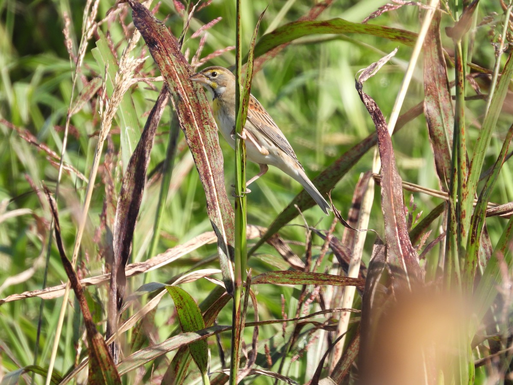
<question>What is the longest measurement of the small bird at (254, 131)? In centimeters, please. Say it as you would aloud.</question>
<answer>fourteen centimetres</answer>
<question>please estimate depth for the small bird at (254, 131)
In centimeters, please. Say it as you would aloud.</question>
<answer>sixty-two centimetres</answer>
